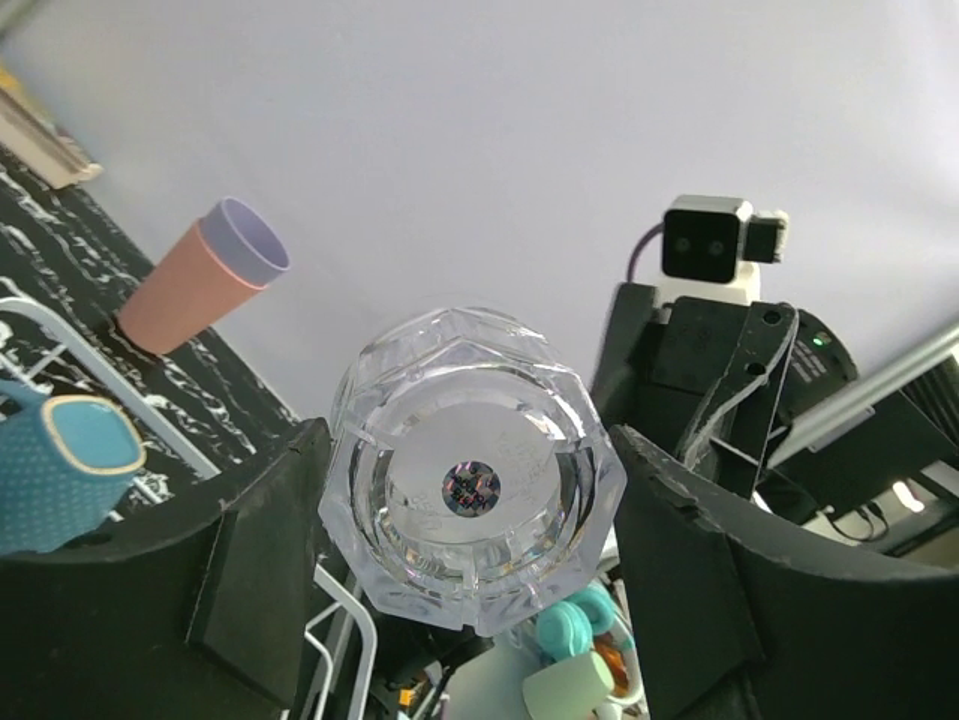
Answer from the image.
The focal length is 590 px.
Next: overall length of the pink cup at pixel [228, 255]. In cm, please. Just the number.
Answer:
17.1
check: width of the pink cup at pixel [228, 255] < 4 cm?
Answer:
No.
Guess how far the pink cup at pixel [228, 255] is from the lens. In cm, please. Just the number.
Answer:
52.5
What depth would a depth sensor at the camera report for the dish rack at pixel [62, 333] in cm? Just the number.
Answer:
33.6
